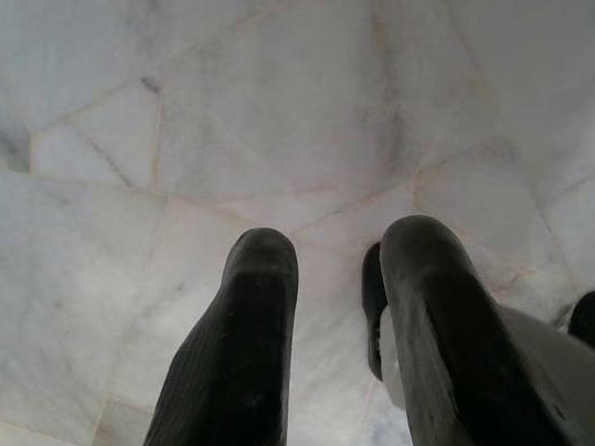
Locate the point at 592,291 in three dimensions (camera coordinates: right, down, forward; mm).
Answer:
(415, 97, 615)

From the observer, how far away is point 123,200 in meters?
0.681

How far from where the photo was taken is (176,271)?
2.212 feet

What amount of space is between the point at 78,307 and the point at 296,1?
561mm

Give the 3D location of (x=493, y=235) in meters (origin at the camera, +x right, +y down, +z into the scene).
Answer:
(0.278, 0.018, 0.626)

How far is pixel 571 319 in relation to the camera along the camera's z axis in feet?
2.022

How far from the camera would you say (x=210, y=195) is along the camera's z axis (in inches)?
26.21

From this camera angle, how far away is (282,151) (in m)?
0.654

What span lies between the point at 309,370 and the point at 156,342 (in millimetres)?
235

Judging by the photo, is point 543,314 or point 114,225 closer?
point 543,314

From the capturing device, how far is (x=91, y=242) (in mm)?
688

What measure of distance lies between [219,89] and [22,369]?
52.9 cm

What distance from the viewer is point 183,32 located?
2.183ft

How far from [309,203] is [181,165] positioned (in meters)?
0.199

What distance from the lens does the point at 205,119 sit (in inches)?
26.16

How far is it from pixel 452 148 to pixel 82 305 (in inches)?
23.56

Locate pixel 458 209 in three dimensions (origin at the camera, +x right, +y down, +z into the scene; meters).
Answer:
(0.229, -0.019, 0.630)

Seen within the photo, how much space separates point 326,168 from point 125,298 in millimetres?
360

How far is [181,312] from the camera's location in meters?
0.675
